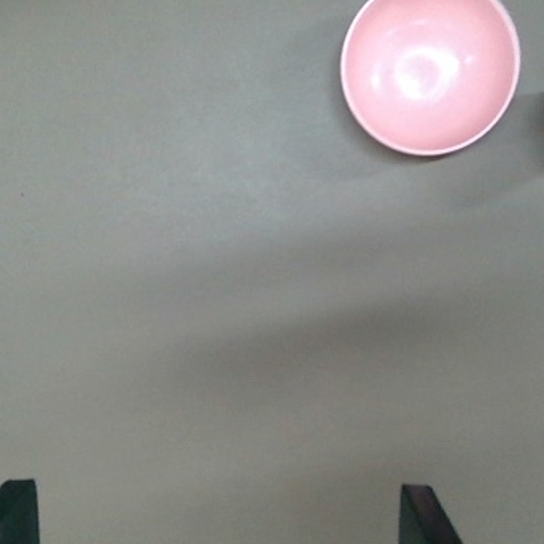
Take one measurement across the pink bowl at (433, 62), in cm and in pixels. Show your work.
Actual size ~ 13.7 cm
Edge pixels: (350, 24), (510, 104)
Apparent size = sqrt((510 - 350)**2 + (104 - 24)**2) = 179 px
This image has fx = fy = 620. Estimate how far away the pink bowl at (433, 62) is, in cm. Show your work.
Depth = focal length * actual size / apparent size = 620 * 13.7 / 179 = 47.5 cm
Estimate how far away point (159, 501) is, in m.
0.588
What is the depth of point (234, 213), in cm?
54.8
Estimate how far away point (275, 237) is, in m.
0.549
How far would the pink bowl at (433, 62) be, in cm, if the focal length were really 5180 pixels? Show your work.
Depth = focal length * actual size / apparent size = 5180 * 13.7 / 179 = 396.5 cm
